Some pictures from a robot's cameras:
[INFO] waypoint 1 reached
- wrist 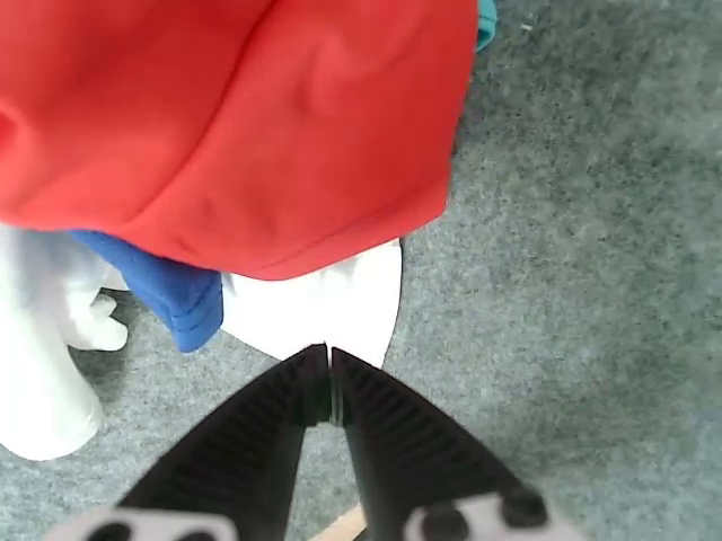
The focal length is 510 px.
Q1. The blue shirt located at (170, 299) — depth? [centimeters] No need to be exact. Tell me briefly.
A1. Depth: 13 centimeters.

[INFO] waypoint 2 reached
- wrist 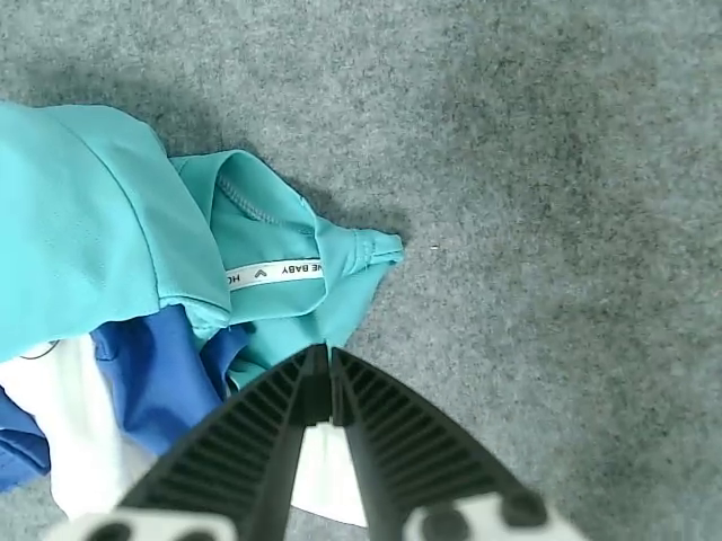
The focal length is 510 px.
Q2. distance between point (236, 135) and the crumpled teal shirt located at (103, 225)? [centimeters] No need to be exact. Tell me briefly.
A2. Estimated: 10 centimeters.

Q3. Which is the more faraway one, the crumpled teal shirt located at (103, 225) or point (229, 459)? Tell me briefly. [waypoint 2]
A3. The crumpled teal shirt located at (103, 225), I'd say.

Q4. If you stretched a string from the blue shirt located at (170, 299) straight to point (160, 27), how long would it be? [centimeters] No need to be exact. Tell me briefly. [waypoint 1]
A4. approx 7 centimeters

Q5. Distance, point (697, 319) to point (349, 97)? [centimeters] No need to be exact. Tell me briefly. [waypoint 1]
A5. Roughly 18 centimeters in a straight line.

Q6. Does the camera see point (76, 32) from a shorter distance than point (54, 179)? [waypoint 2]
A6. Nope

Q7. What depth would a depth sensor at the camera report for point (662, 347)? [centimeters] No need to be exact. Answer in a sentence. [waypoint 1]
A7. It's about 22 centimeters away.

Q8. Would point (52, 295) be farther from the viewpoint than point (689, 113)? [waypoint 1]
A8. Nope

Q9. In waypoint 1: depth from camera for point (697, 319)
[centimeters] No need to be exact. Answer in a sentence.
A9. Point (697, 319) sits about 21 centimeters away.

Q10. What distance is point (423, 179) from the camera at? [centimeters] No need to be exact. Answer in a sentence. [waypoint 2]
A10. The depth is 25 centimeters.

